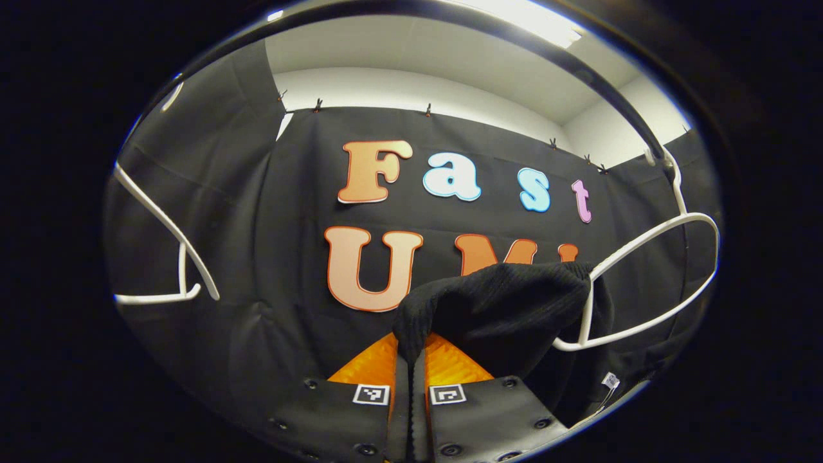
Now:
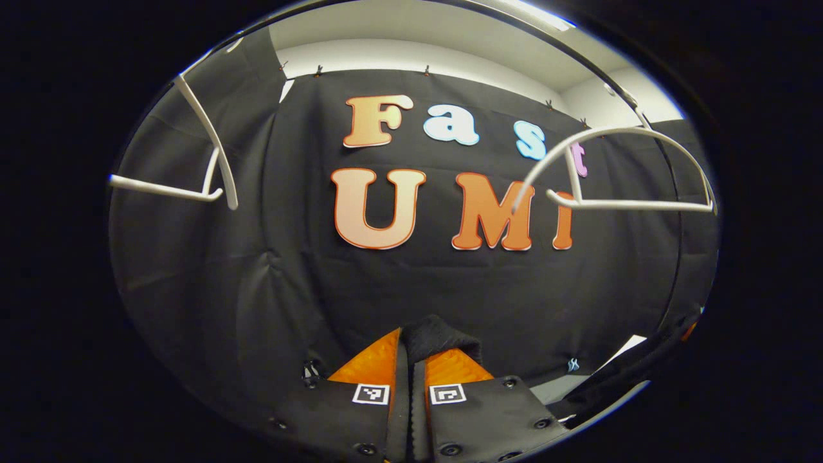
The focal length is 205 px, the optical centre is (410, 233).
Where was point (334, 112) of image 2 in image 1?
[331, 157]
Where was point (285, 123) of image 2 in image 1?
[280, 165]
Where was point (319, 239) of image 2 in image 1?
[312, 294]
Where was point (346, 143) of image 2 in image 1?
[340, 197]
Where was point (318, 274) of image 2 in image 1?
[310, 329]
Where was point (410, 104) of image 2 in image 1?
[409, 152]
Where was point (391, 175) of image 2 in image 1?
[386, 237]
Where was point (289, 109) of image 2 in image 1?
[284, 150]
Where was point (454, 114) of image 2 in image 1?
[456, 164]
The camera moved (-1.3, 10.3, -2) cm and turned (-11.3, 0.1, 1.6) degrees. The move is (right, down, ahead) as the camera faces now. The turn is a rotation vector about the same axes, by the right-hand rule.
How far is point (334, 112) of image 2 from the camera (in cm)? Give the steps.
Match in image 1: (331, 157)
Lens distortion: too large to triangulate
Estimated depth ≈ 65.8 cm
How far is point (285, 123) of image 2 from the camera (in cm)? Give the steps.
Match in image 1: (280, 165)
Lens distortion: too large to triangulate
Estimated depth ≈ 63.0 cm
